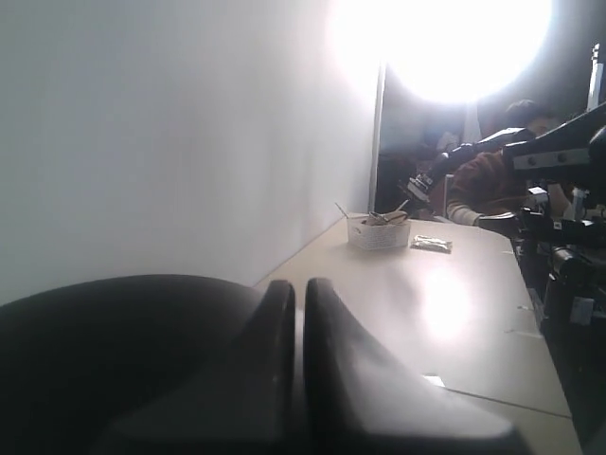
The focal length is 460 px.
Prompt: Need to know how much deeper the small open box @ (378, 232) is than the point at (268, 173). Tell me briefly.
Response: The small open box @ (378, 232) is farther by 0.9 feet.

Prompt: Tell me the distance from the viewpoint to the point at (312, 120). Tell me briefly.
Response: Estimated at 4.3 feet.

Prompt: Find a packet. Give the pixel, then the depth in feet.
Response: (431, 245), 4.6 feet

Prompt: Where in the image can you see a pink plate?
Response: I don't see the pink plate anywhere in the frame.

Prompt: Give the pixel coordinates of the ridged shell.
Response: There isn't a ridged shell in this view.

